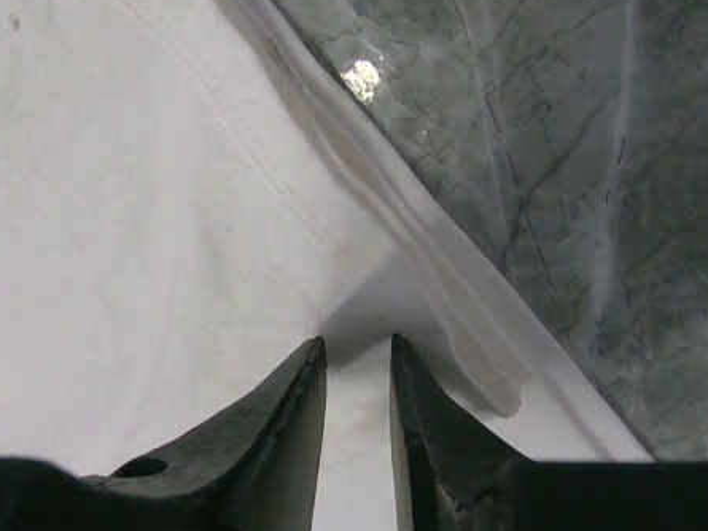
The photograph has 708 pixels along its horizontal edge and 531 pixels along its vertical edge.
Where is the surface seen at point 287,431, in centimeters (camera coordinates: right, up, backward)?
(-1.1, -2.8, -10.6)

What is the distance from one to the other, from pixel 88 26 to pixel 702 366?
0.494 ft

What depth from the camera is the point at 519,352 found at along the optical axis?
141 millimetres

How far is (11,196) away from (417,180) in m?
0.108

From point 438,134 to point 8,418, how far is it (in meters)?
0.174

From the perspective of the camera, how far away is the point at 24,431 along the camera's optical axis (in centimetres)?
21.0

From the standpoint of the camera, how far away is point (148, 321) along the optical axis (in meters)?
0.171

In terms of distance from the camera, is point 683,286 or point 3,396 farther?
point 3,396

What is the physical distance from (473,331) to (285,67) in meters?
0.070

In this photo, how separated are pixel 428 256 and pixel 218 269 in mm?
53

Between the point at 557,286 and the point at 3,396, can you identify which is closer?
the point at 557,286

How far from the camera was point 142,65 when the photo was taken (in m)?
0.137

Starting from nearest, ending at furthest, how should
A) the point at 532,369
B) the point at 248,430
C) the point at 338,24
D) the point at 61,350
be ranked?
1. the point at 248,430
2. the point at 338,24
3. the point at 532,369
4. the point at 61,350

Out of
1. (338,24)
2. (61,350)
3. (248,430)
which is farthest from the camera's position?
(61,350)

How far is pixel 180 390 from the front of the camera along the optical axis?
0.178 metres

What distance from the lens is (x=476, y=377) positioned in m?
0.147

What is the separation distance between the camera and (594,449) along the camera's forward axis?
0.147 metres

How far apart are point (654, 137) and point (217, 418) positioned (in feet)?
0.299

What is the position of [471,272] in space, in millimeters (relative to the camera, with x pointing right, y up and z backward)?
(26, -2, -136)

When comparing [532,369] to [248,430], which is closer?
[248,430]

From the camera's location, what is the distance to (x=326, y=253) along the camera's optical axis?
144 mm

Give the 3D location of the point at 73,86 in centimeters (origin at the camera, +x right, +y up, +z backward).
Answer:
(-6.3, 4.1, -14.5)

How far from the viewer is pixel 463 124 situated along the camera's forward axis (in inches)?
4.82
